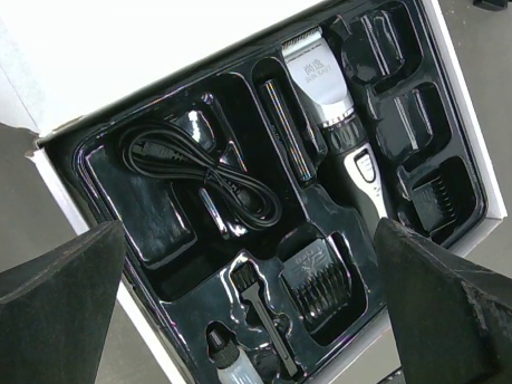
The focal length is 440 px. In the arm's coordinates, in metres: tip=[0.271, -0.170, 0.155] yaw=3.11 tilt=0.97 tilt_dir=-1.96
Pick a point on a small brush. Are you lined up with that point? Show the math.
Small brush: pixel (245, 280)
Going straight down, the gripper lands at: (153, 210)
Offset right in the picture ≈ 0.043 m
Offset up in the picture ≈ -0.039 m
Picture right, in the arm's axes = (cos(yaw), sin(yaw)) = (cos(3.11), sin(3.11)) = (-1.000, 0.032)
Picture up, in the arm's axes = (-sin(yaw), cos(yaw)) = (-0.032, -1.000)
Move = offset right * picture right + offset up * picture up = 0.043 * (-1.000, 0.032) + (-0.039) * (-0.032, -1.000) = (-0.042, 0.040) m
Target = tip + move = (0.271, -0.170) + (-0.042, 0.040) = (0.229, -0.130) m
Distance to move = sqrt((-0.042)^2 + 0.040^2) = 0.058 m
Lined up (within 0.02 m)? 0.058 >= 0.02, so no
